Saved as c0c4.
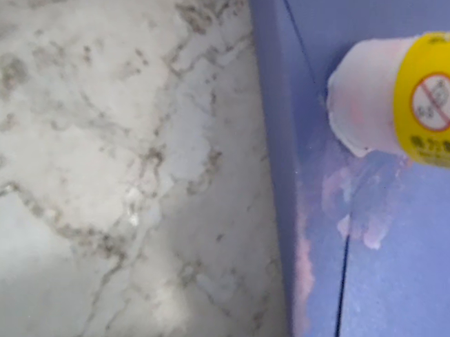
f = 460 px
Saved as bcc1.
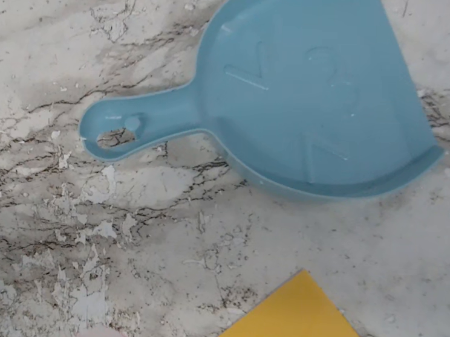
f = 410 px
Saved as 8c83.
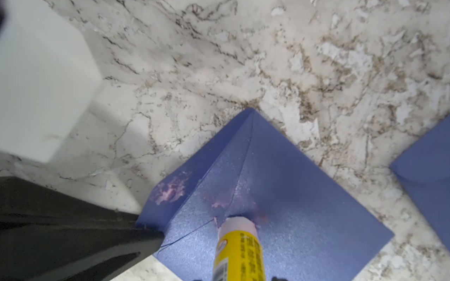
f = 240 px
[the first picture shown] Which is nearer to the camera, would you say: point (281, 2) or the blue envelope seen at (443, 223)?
point (281, 2)
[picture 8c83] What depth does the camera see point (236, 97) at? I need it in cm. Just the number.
14.8
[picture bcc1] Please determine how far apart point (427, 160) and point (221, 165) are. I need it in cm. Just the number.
11.4
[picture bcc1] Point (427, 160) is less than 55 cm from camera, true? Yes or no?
Yes
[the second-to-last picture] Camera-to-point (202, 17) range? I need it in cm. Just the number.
30.6
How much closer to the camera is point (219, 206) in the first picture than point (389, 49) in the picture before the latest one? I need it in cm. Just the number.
21.9
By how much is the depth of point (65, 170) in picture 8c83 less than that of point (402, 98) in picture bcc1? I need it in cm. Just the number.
14.1
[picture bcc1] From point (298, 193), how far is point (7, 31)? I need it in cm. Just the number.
22.7
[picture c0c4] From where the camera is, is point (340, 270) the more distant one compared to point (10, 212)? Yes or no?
Yes
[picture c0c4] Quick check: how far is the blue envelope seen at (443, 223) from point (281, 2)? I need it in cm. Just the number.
6.9
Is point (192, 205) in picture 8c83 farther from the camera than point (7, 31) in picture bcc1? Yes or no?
No
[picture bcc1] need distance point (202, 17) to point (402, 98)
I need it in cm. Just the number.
13.3
